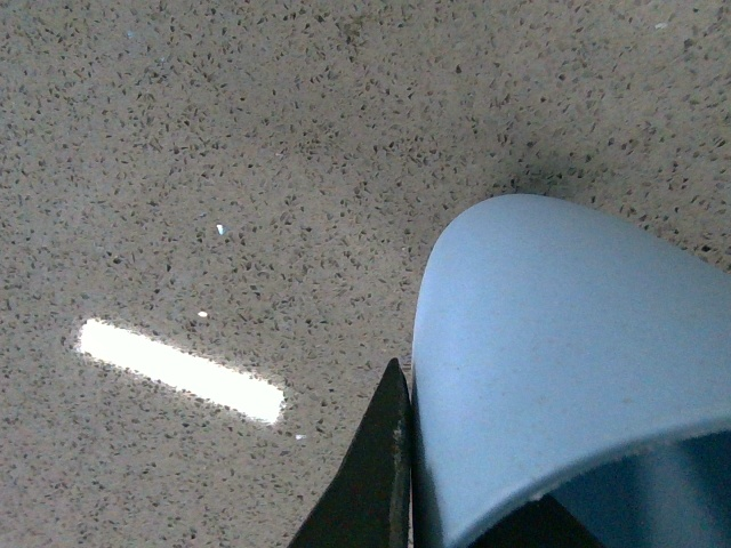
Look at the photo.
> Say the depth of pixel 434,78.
0.16 m
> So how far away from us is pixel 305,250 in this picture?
0.18 m
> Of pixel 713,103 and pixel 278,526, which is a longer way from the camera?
pixel 278,526
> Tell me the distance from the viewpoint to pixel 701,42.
0.15 m
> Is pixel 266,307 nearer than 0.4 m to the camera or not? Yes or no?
yes
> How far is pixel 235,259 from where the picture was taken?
0.18 m
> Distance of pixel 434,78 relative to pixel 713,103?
0.09 m
